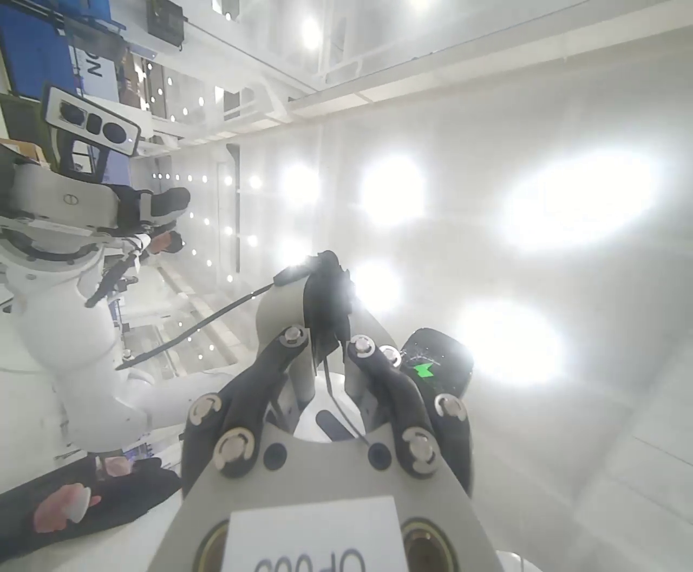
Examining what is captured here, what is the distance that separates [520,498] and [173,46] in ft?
32.66

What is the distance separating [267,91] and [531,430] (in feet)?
25.92

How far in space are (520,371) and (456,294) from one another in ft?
5.49

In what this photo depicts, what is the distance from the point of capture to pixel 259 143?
576.5 cm

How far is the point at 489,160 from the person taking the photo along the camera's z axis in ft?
12.68

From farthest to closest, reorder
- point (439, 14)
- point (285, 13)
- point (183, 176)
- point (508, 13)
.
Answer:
point (183, 176)
point (285, 13)
point (439, 14)
point (508, 13)

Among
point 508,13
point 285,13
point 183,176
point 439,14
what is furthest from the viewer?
point 183,176

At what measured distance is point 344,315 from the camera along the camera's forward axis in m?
0.11

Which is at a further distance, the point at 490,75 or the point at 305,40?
the point at 305,40

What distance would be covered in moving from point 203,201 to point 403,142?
18.631 ft

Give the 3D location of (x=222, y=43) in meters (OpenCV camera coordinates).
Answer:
(-1.808, -3.925, 3.933)

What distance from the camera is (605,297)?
3.54 m

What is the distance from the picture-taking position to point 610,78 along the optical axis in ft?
10.21

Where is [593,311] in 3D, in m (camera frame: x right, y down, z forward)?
(3.905, 0.411, 3.629)

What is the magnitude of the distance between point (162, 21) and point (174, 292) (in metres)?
6.33

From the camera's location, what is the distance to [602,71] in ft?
10.30

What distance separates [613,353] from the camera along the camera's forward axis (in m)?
3.60

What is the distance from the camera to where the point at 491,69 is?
11.945 ft

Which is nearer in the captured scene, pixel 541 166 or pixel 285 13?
pixel 541 166

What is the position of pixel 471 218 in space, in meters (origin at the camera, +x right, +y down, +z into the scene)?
(2.336, -1.117, 4.070)

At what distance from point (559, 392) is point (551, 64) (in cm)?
496.4

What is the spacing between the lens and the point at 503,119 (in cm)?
372.0
